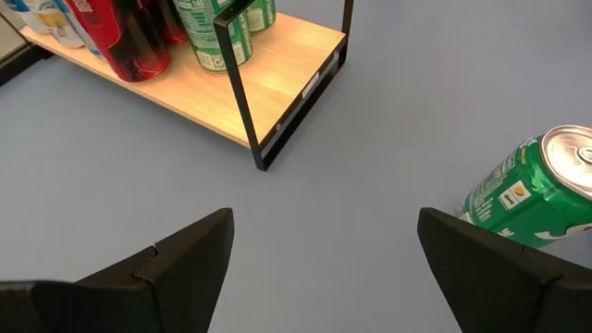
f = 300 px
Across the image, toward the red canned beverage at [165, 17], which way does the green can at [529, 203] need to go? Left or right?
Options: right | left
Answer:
left
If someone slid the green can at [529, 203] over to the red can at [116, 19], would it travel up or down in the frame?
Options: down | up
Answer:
up
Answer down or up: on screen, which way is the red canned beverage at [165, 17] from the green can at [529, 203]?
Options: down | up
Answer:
up
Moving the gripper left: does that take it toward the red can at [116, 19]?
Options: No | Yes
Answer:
Yes
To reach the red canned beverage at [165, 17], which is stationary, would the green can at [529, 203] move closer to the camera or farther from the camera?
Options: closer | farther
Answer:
farther
